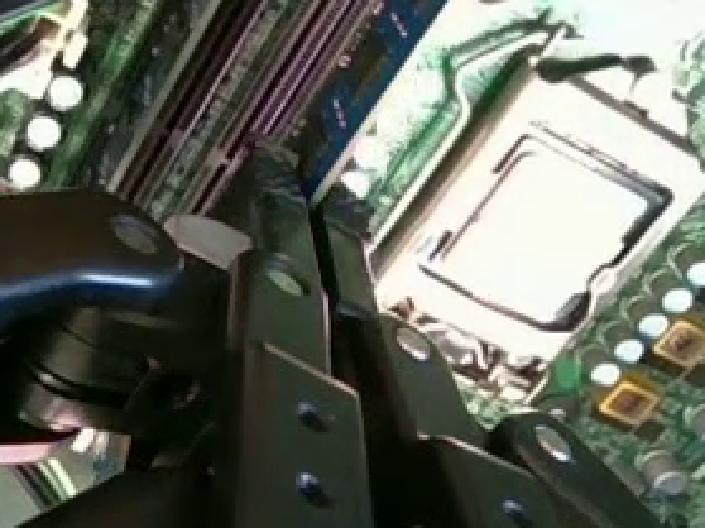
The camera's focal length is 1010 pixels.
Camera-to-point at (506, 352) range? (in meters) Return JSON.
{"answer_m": 0.218}

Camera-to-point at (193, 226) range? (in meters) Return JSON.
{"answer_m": 0.136}

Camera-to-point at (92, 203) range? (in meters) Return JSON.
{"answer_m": 0.113}

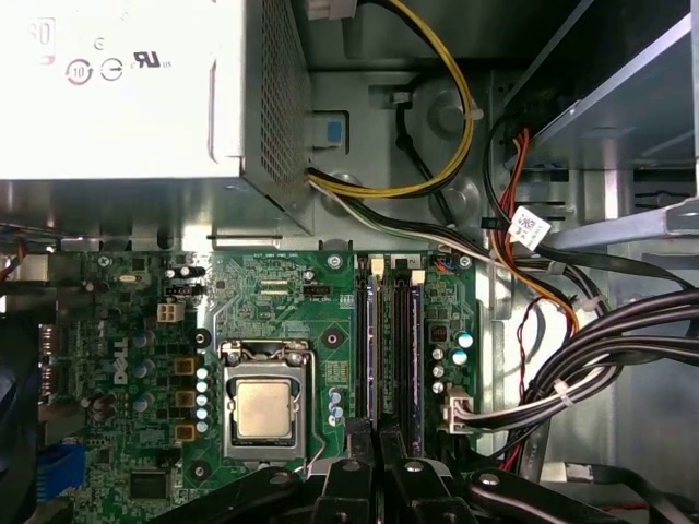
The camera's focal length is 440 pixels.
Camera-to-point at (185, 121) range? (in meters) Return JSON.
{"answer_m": 0.104}

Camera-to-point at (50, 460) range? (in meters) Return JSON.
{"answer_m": 0.226}

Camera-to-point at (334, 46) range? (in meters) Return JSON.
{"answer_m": 0.225}

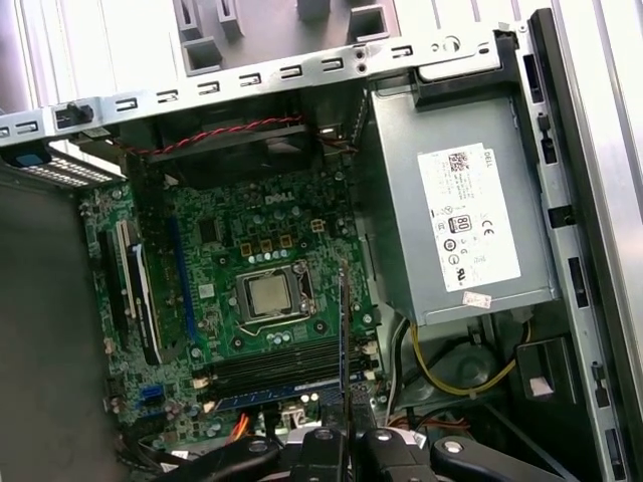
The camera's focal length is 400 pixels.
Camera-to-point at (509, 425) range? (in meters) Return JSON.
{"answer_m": 0.314}

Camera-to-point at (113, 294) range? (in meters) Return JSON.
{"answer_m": 0.355}

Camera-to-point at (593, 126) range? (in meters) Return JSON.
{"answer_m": 0.204}

